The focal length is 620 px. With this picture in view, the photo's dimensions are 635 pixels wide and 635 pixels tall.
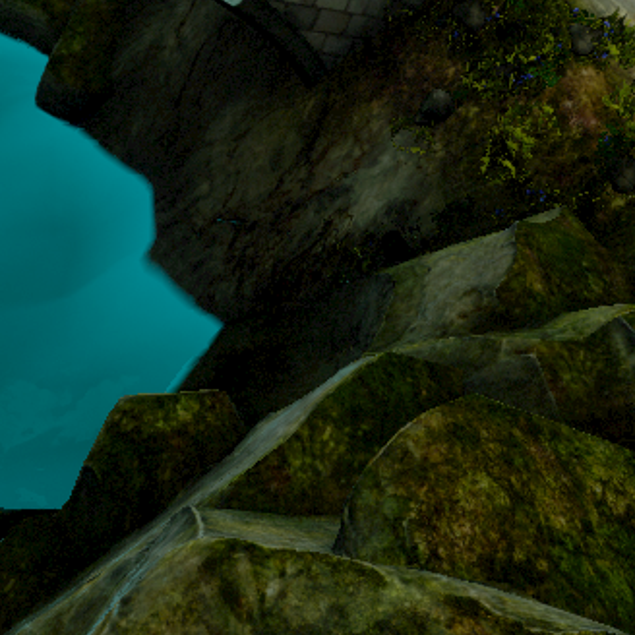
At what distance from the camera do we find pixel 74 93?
15.2 meters

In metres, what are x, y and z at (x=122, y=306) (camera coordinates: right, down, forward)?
(-4.46, -0.31, 14.54)

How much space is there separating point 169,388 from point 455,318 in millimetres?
7051

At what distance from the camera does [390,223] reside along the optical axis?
11.9 metres

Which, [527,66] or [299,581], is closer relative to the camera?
[299,581]

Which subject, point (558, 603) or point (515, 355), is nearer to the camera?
point (558, 603)

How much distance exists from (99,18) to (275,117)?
6.01 metres

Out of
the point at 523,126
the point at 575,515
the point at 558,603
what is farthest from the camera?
the point at 523,126

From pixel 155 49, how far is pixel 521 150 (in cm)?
929

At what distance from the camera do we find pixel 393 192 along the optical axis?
468 inches

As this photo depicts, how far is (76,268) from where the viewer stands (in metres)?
16.1

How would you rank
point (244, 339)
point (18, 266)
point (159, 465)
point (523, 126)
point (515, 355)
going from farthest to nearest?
point (18, 266) > point (244, 339) > point (523, 126) > point (159, 465) > point (515, 355)

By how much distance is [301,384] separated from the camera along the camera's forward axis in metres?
11.9

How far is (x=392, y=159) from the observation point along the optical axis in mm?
11860

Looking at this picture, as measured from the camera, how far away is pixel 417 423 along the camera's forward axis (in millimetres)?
4782

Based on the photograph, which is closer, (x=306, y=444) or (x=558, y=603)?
(x=558, y=603)

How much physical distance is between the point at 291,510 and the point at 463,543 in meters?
2.08

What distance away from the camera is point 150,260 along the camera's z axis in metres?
14.5

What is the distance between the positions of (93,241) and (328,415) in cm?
1189

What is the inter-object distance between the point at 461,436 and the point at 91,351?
11655 millimetres

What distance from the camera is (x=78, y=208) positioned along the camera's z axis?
16566 mm

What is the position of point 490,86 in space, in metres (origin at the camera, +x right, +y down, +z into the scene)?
(3.19, -4.27, 10.90)

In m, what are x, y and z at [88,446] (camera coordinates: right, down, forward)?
(-5.05, 2.78, 14.28)
